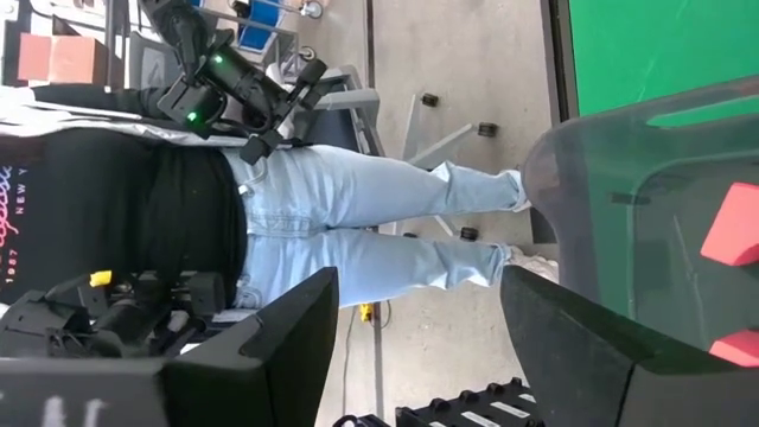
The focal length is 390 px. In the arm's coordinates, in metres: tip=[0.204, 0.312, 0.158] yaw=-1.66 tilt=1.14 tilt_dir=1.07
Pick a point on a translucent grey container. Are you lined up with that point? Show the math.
Translucent grey container: at (664, 203)
Going straight down, the gripper lands at: (692, 258)
Gap right in the image ≈ -0.011 m
Gap up in the image ≈ 0.026 m
Image right, in the arm's axes = (cos(yaw), sin(yaw)) = (cos(-1.66), sin(-1.66)) = (-0.089, -0.996)
Image up, in the arm's axes = (-sin(yaw), cos(yaw)) = (0.996, -0.089)
Move = gap right × image right + gap up × image up = -0.011 × (-0.089, -0.996) + 0.026 × (0.996, -0.089) = (0.027, 0.009) m
Target = tip + move = (0.204, 0.312) + (0.027, 0.009) = (0.231, 0.321) m
Length of the move = √(0.027² + 0.009²) = 0.028 m
Lined up (within 0.02 m)? 0.028 ≥ 0.02, so no
